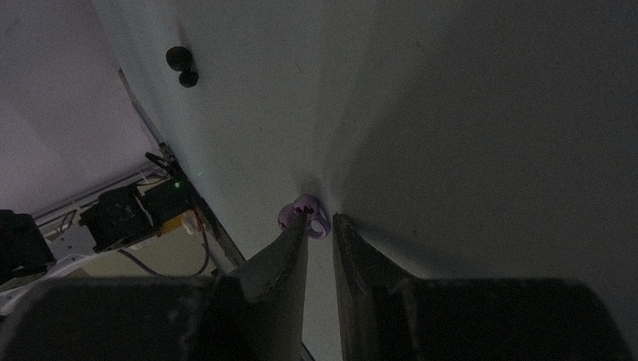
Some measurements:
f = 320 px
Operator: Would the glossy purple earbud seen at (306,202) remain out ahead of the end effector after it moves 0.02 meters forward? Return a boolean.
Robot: false
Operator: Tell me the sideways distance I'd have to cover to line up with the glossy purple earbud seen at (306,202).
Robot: left by 0.007 meters
